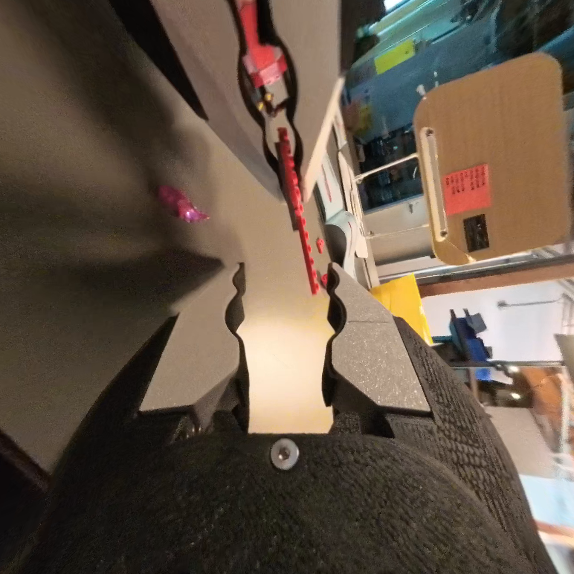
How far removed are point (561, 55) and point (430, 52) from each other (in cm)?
189.7

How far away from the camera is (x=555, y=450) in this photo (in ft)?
14.711

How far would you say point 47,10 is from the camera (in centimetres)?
8.8

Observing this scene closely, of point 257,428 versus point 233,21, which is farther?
point 257,428

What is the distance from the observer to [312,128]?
0.376 ft

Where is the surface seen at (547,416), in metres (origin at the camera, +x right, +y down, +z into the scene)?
(5.025, 2.491, 4.639)

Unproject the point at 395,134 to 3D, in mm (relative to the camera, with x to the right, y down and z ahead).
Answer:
(2072, -2905, 4592)

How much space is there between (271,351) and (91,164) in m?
0.146

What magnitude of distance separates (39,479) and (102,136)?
0.121 m

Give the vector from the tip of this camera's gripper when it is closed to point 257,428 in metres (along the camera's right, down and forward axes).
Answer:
(-0.019, 0.104, 0.001)

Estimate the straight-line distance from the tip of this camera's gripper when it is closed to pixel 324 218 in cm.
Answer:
21.2

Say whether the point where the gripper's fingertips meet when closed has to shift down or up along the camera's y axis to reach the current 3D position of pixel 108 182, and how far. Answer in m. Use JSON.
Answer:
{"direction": "up", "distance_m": 0.029}

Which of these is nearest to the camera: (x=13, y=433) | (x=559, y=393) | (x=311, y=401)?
(x=13, y=433)

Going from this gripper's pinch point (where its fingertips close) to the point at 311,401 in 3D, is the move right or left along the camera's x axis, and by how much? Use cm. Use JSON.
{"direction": "right", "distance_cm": 2.4}

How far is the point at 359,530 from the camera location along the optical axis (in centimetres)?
4.1

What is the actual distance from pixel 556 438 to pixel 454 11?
765.2cm

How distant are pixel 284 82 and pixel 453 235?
0.423 m

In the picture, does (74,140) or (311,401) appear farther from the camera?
(311,401)

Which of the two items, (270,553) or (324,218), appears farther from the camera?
(324,218)

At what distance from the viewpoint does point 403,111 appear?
453.3cm

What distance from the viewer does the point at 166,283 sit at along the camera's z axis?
4.48 inches

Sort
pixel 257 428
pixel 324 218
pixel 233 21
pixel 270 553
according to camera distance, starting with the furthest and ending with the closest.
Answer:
1. pixel 324 218
2. pixel 257 428
3. pixel 233 21
4. pixel 270 553

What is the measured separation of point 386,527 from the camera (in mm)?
41

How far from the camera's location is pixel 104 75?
0.102 meters

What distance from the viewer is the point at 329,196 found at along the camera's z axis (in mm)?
363

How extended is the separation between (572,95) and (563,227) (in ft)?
11.842

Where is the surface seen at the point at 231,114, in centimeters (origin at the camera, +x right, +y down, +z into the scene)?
(-2.5, -7.8, 10.9)
